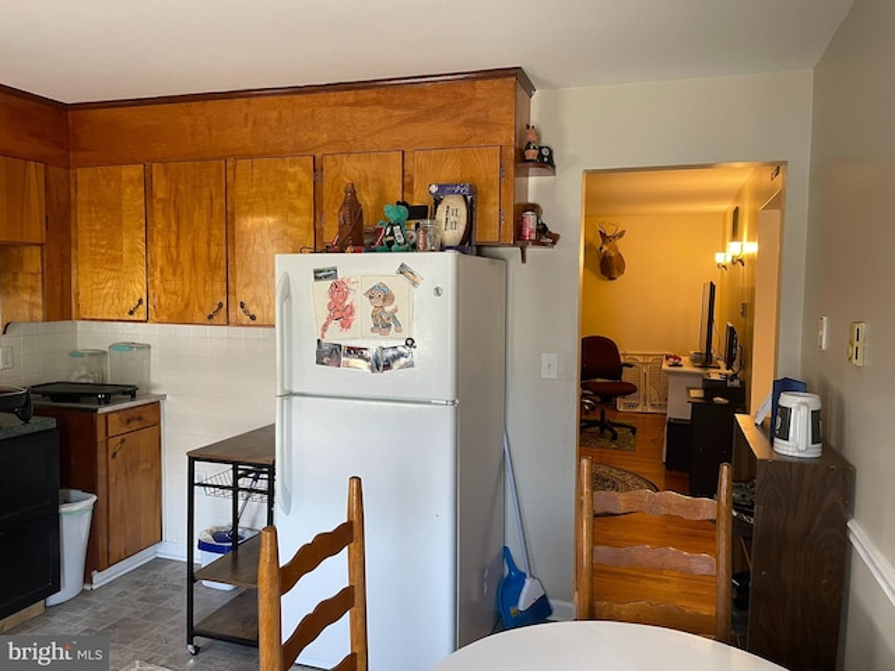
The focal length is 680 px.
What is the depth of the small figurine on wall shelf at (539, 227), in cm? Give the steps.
Endpoints: (535, 203), (535, 243)
Actual span ≈ 17.0 cm
Span in the image = 243 - 203 = 40 px
Distance = focal length · actual span / span in the image = 680 · 17.0 / 40 = 289.0 cm
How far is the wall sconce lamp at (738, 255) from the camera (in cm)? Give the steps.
Endpoints: (714, 257), (757, 250)
Actual span ≈ 38.9 cm
Span in the image = √((757 - 714)² + (257 - 250)²) = 44 px
Distance = focal length · actual span / span in the image = 680 · 38.9 / 44 = 601.2 cm
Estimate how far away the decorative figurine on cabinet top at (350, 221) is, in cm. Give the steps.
Endpoints: (349, 183), (349, 247)
Actual span ≈ 25.6 cm
Span in the image = 247 - 183 = 64 px
Distance = focal length · actual span / span in the image = 680 · 25.6 / 64 = 272.0 cm
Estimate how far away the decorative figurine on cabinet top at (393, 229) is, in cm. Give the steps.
Endpoints: (396, 202), (396, 251)
Actual span ≈ 18.3 cm
Span in the image = 251 - 202 = 49 px
Distance = focal length · actual span / span in the image = 680 · 18.3 / 49 = 254.0 cm
